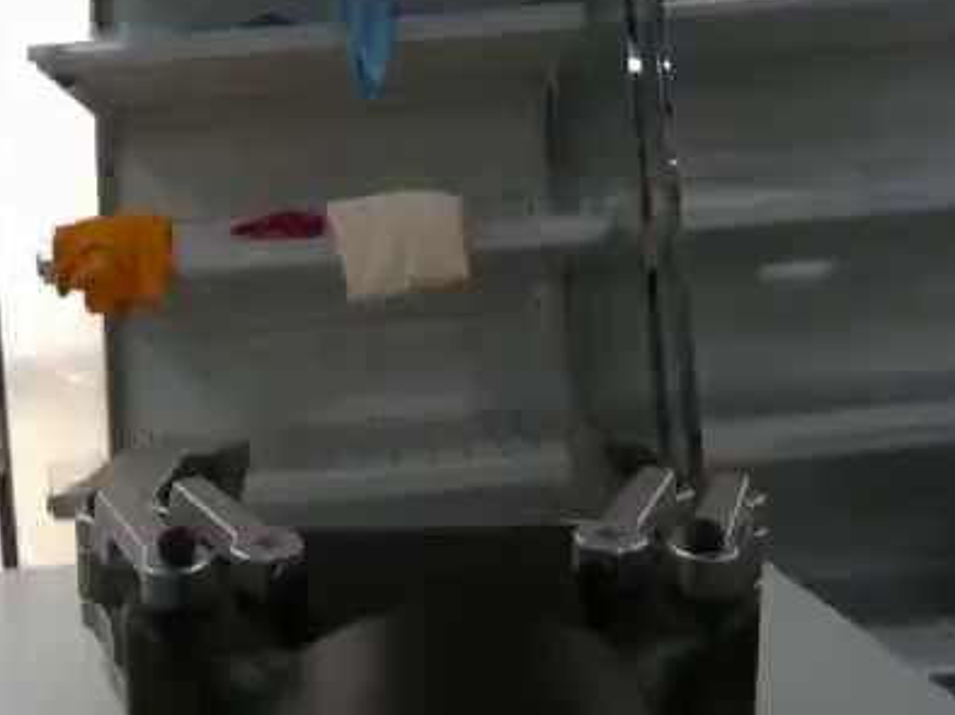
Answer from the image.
need width of the fabric at pixel (x=398, y=231)
(Unit: cm)
20
Quick one: depth of the fabric at pixel (x=398, y=231) in cm?
123
